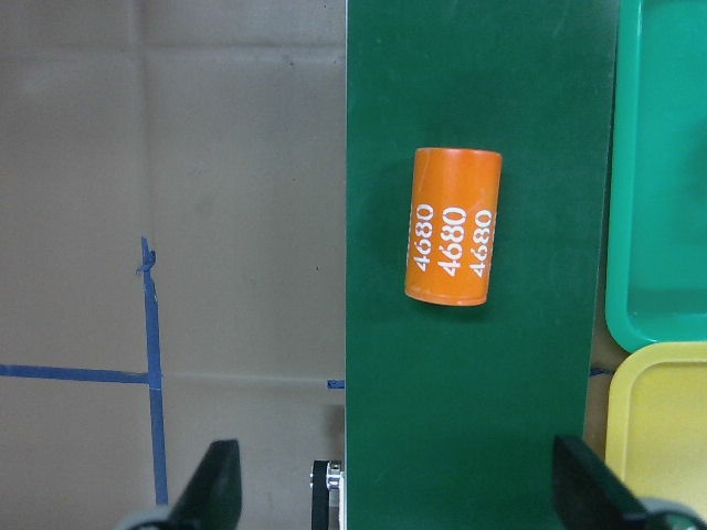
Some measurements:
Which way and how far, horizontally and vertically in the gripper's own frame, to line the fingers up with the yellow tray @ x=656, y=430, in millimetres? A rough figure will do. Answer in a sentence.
The alignment correction needed for the yellow tray @ x=656, y=430 in the gripper frame is 213 mm right and 86 mm down.

